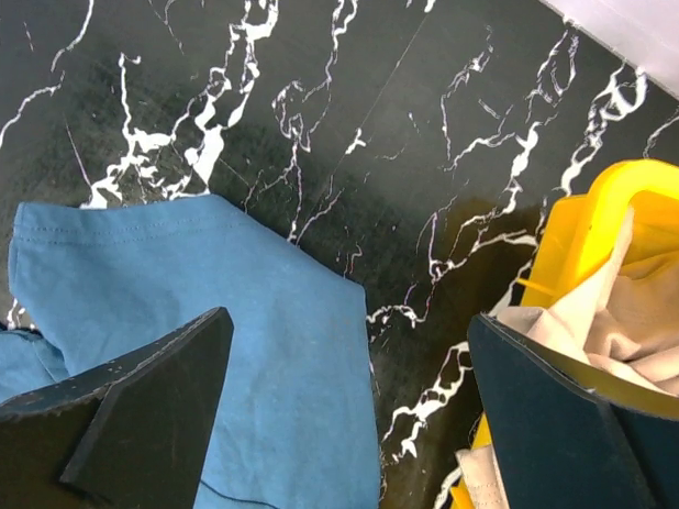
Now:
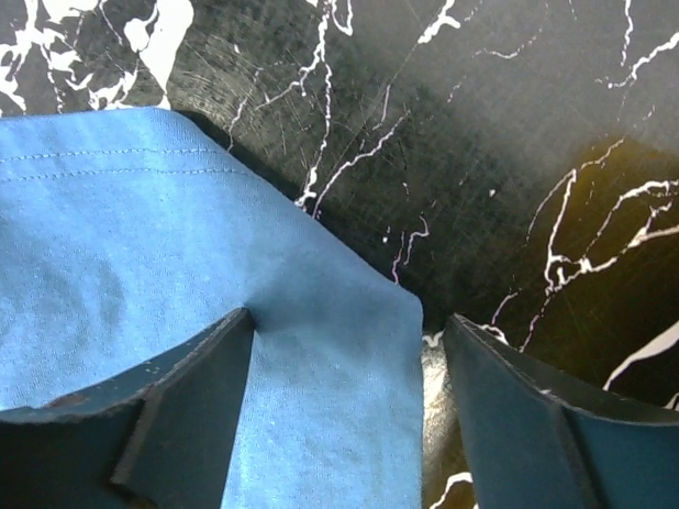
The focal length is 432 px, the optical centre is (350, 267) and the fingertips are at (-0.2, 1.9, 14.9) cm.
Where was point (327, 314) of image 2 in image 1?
[307, 306]
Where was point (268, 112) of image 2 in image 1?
[267, 193]
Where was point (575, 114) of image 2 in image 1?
[430, 184]
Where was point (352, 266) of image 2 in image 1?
[320, 275]
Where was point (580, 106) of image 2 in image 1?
[432, 180]
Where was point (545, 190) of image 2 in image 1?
[422, 225]
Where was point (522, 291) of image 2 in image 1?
[418, 283]
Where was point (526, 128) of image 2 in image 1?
[406, 192]
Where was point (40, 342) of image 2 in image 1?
[130, 341]
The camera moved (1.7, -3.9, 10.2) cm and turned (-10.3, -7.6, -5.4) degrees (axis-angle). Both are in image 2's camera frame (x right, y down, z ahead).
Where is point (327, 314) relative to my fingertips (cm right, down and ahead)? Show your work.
Match in image 1: (307, 306)
Lens distortion: small
With the camera's turn undone = (307, 306) rotated by (10.3, 7.6, 5.4) degrees = (365, 227)
Parallax in y = 227 - 314 = -87 px
Pixels from centre = 227 - 267 = -40 px
Depth = (focal length * move down - pixels from centre * move ahead) / parallax = (432 * (-3.9) - (-40) * 10.2) / (-87) = (-1684.8 - (-408)) / (-87) = -1276.8 / (-87) = 14.7 cm
Right of the camera = (x - centre x) * depth / focal length = (327 - 350) * 14.7 / 432 = -0.8 cm
Down from the camera = (y - centre y) * depth / focal length = (314 - 267) * 14.7 / 432 = 1.6 cm
Offset = (right, down, depth) - fingertips = (-0.8, 1.6, 14.7) - (-0.2, 1.9, 14.9) = (-0.6, -0.3, -0.2) cm
If I closed now, would that point be between the fingertips? yes
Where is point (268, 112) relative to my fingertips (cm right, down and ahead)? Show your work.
Match in image 1: (267, 193)
Lens distortion: small
With the camera's turn undone = (267, 193) rotated by (10.3, 7.6, 5.4) degrees = (334, 106)
Parallax in x = 334 - 268 = 66 px
Pixels from centre = 334 - 350 = -16 px
Depth = (focal length * move right - pixels from centre * move ahead) / parallax = (432 * 1.7 - (-16) * 10.2) / 66 = (734.4 - (-163.2)) / 66 = 897.6 / 66 = 13.6 cm
Right of the camera = (x - centre x) * depth / focal length = (268 - 350) * 13.6 / 432 = -2.6 cm
Down from the camera = (y - centre y) * depth / focal length = (112 - 267) * 13.6 / 432 = -4.9 cm
Offset = (right, down, depth) - fingertips = (-2.6, -4.9, 13.6) - (-0.2, 1.9, 14.9) = (-2.4, -6.8, -1.3) cm
If I closed now, would that point be between the fingertips? no
